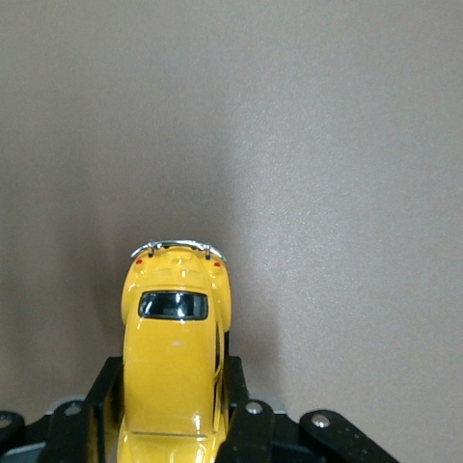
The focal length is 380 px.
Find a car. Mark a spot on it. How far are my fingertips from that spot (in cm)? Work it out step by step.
Where the fingertips would meet: at (172, 377), depth ≈ 16.4 cm
Car: at (177, 296), depth ≈ 13.8 cm
Ahead = object depth − fingertip depth = 13.8 − 16.4 = -2.6 cm
Right of the fingertips ≈ 0.3 cm
Down from the fingertips ≈ -4.0 cm
Straight-line distance = √(ahead² + right² + down²) = √((-2.6)² + 0.3² + (-4.0)²) = 4.8 cm
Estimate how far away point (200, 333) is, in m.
0.14
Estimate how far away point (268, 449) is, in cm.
9.4
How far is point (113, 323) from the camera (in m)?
0.17
